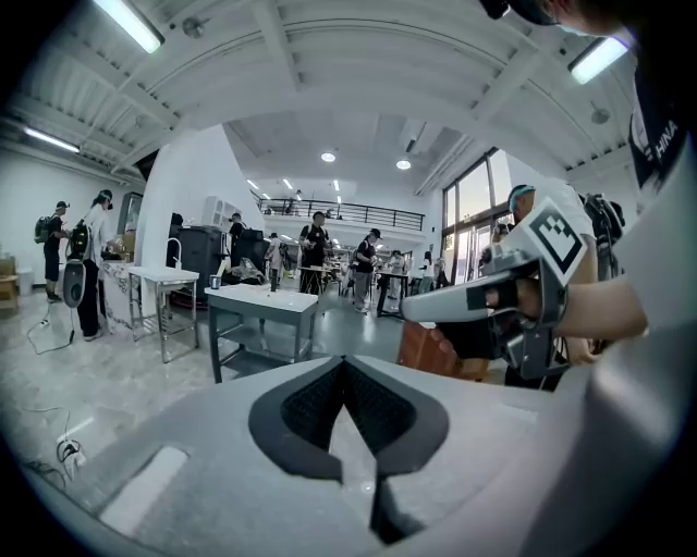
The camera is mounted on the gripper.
Let me know the depth of pixel (264,242).

The camera is 2.30 m from pixel (264,242).

Measure the straight-line distance from pixel (241,254) to pixel (263,307).

Roughly 1.74 m.

Estimate how far pixel (290,190) lies from pixel (264,242) in the physical scene.

I get 6.16 m.

